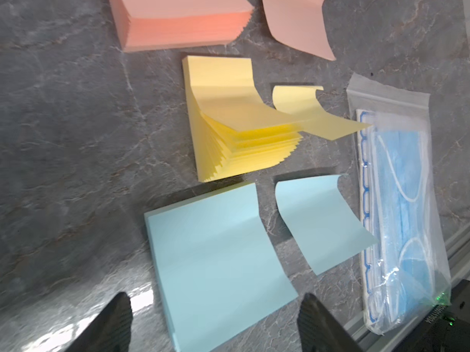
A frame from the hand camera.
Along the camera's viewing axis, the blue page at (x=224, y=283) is six inches out.
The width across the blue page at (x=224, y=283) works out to three inches.
